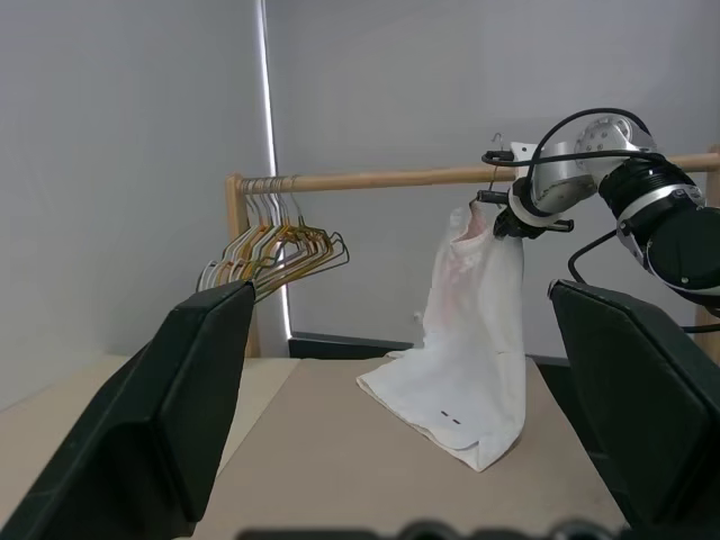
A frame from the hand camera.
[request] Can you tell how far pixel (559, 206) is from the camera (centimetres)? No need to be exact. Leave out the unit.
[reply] 45
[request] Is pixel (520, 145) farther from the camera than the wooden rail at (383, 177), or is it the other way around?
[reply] wooden rail at (383, 177)
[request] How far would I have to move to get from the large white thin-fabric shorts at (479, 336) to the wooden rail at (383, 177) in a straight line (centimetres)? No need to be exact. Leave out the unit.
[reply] 32
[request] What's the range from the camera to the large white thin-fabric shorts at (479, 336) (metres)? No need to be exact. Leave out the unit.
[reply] 0.59
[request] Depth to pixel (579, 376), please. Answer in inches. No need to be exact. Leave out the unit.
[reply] 4
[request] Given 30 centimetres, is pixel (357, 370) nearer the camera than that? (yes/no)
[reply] No
